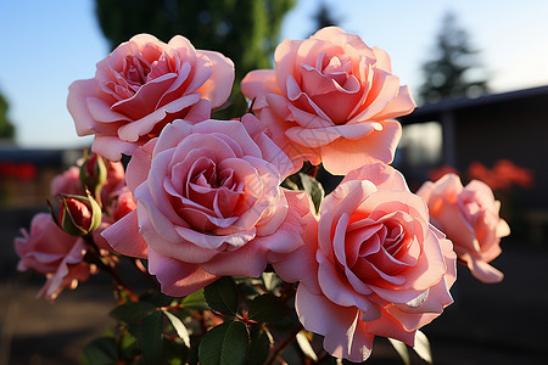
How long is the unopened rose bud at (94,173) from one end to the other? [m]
It's 0.025 m long.
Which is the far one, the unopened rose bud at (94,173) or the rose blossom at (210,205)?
The unopened rose bud is more distant.
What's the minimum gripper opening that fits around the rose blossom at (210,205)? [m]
Approximately 0.087 m.
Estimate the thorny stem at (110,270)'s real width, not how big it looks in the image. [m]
0.004 m
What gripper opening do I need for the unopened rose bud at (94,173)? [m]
Approximately 0.015 m.
